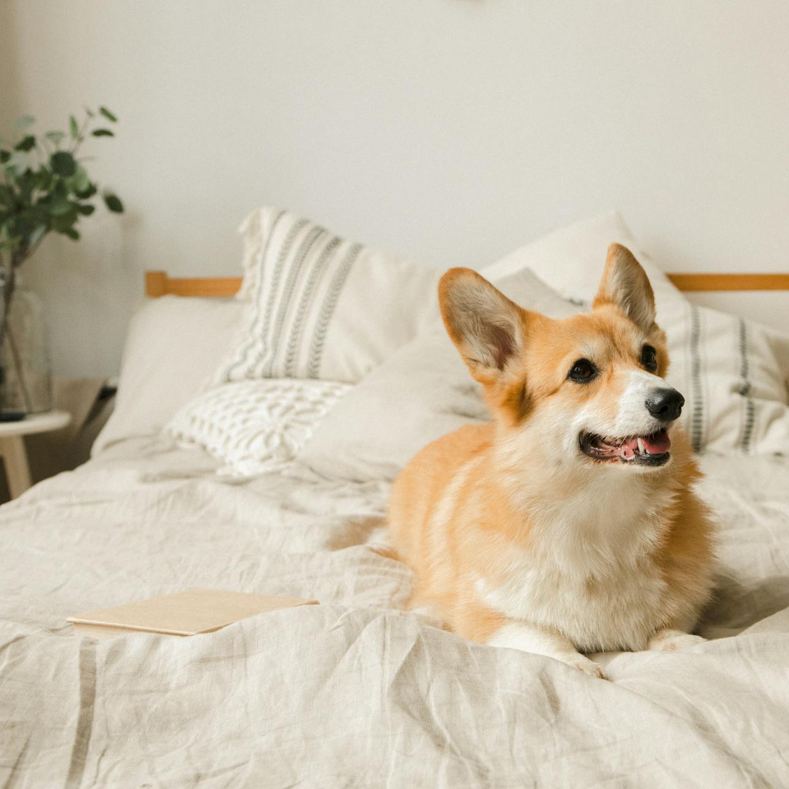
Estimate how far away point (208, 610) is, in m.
0.996
